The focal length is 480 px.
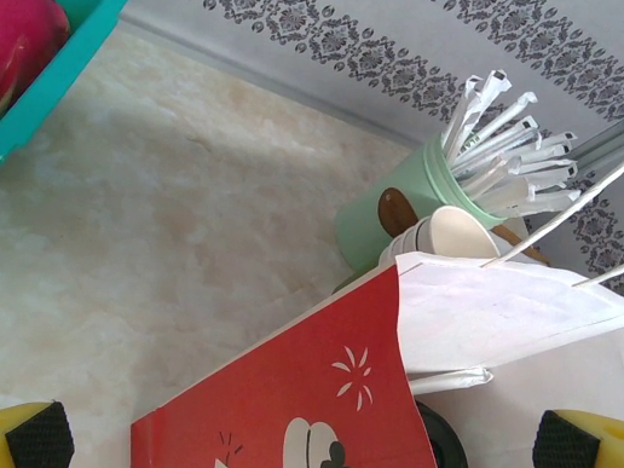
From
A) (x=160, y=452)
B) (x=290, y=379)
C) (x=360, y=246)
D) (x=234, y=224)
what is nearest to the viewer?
(x=290, y=379)

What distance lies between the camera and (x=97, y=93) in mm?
435

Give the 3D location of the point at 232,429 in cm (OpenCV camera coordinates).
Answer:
(-3.6, 8.8, 20.9)

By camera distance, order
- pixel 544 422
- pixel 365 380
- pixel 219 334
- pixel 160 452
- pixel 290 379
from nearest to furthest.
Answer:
pixel 544 422
pixel 365 380
pixel 290 379
pixel 160 452
pixel 219 334

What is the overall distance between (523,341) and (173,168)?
1.074 feet

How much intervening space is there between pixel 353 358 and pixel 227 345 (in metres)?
0.259

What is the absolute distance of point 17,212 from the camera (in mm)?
344

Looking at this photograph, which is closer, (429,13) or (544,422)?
(544,422)

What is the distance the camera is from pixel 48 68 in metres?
0.293

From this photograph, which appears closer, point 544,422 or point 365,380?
point 544,422

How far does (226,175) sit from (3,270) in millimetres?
221

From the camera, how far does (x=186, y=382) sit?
1.180 feet

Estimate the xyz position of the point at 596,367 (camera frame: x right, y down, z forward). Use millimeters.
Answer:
(170, 79, 282)

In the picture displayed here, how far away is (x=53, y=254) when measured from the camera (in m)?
0.345

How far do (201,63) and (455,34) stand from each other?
312mm

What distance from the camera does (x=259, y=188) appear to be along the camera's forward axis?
50.0cm

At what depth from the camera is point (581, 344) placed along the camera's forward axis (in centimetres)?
29.2

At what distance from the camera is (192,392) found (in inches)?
9.60

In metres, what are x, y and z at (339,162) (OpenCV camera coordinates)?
(0.034, -0.088, 0.599)

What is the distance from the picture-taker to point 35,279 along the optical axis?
0.330m

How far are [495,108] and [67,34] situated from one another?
23.28 inches

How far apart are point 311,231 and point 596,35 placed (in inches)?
18.20
